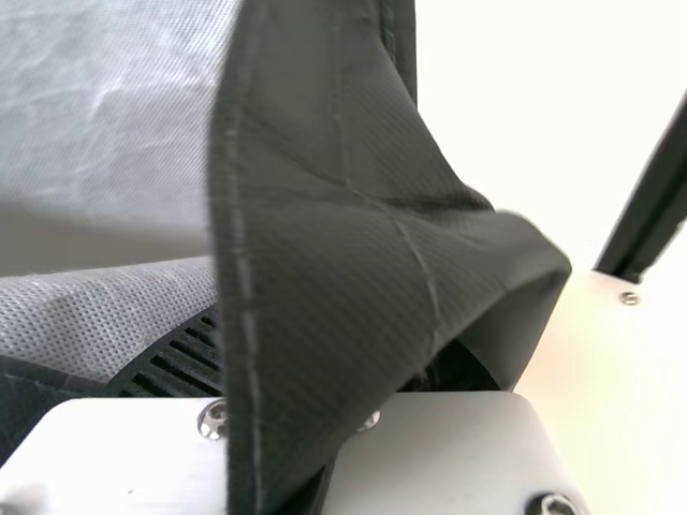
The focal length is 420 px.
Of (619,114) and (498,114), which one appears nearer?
(619,114)

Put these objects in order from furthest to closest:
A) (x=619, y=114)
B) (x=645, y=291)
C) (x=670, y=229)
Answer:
(x=645, y=291)
(x=670, y=229)
(x=619, y=114)

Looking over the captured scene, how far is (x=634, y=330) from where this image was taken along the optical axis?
375 mm

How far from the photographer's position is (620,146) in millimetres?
307

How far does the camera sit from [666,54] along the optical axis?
250 mm

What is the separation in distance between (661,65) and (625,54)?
22 millimetres

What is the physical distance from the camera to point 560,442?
33.6 cm

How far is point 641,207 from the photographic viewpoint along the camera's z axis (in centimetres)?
33.2

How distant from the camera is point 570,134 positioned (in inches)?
12.69

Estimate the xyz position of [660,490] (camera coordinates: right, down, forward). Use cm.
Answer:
(23.2, 17.2, 30.7)

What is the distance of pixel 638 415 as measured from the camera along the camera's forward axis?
33.7 cm

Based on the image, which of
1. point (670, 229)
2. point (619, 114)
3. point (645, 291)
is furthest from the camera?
point (645, 291)

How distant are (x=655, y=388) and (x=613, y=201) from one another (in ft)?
0.523

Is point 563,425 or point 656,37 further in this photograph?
point 563,425

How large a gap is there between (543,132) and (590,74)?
2.27 inches

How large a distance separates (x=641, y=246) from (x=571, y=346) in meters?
0.105

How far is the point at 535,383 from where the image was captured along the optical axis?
365 millimetres

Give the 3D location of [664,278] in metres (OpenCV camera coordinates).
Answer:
(0.289, 0.019, 0.376)

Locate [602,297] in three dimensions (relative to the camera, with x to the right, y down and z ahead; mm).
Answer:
(246, 39, 398)

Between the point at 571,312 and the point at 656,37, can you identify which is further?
the point at 571,312

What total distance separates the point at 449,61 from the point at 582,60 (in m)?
0.094

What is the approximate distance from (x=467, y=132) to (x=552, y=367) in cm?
22.1

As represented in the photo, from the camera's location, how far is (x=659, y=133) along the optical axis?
0.937ft
